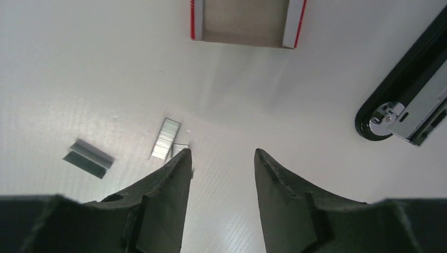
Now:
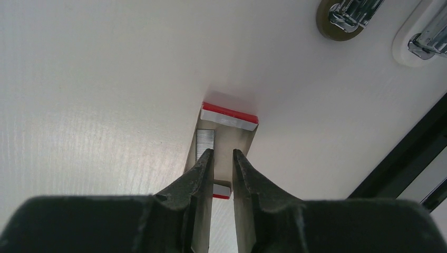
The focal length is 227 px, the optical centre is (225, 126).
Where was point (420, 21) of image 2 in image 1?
out of view
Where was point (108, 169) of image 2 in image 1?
[106, 29]
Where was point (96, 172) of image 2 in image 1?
[91, 32]
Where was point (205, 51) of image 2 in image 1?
out of view
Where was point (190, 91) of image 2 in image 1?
out of view
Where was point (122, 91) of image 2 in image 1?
out of view
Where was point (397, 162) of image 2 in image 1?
[427, 47]
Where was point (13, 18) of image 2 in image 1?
out of view
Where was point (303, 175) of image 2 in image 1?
[324, 61]
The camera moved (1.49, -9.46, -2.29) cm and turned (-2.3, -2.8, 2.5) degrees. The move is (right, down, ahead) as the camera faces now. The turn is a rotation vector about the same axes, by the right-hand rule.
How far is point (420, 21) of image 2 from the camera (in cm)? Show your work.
Same point in image 1: out of view, so can't triangulate
Estimated depth ≈ 12.4 cm
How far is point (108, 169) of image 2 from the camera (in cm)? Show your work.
Same point in image 1: (106, 29)
Lens distortion: small
With the camera's turn undone = (106, 29) rotated by (2.3, 2.8, -2.5) degrees = (114, 26)
Parallax in y = 26 − 169 = -143 px
Pixels from centre = 26 − 126 = -100 px
Depth = (focal length × move down − pixels from centre × move ahead) / parallax = (227 × (-9.46) − (-100) × (-2.29)) / (-143) = (-2147.42 − 229) / (-143) = -2376.42 / (-143) = 16.6 cm
